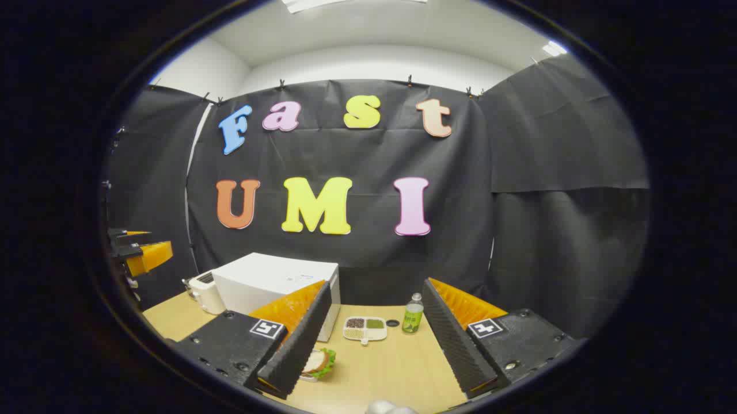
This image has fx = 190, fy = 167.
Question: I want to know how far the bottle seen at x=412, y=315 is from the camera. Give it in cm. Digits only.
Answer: 49.2

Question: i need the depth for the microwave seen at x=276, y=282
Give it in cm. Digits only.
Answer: 47.5

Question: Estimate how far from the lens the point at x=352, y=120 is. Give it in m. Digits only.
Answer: 0.872

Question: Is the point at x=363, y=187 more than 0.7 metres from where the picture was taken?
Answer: yes

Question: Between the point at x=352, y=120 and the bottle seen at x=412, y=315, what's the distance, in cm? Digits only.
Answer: 103.6

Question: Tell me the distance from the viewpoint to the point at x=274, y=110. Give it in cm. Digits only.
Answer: 80.5

